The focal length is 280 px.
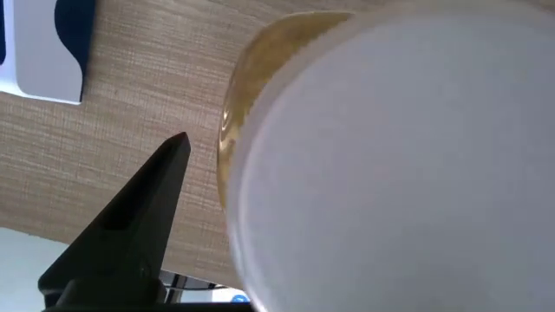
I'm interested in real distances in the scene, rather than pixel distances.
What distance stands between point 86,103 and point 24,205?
9.0 cm

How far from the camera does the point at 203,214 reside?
19.4 cm

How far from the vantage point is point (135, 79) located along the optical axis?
0.183 m

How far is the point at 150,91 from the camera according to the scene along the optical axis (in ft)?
0.603

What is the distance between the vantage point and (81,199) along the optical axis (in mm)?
197

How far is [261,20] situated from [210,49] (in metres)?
0.037

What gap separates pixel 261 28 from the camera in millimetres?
177

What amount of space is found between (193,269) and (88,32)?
0.171 meters

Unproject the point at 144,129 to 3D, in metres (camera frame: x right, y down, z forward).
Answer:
(-0.088, -0.016, 0.187)

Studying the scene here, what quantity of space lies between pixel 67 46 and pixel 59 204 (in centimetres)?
10.8

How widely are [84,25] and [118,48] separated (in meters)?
0.021

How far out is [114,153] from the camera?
0.191 m

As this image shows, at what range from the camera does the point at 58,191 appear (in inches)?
7.75

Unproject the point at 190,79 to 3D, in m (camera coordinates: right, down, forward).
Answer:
(-0.056, -0.048, 0.182)

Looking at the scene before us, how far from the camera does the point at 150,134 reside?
0.188 meters

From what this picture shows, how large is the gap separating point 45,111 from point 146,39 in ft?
0.279

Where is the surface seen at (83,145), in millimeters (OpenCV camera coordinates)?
(-131, -6, 191)

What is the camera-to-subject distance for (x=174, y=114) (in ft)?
0.608
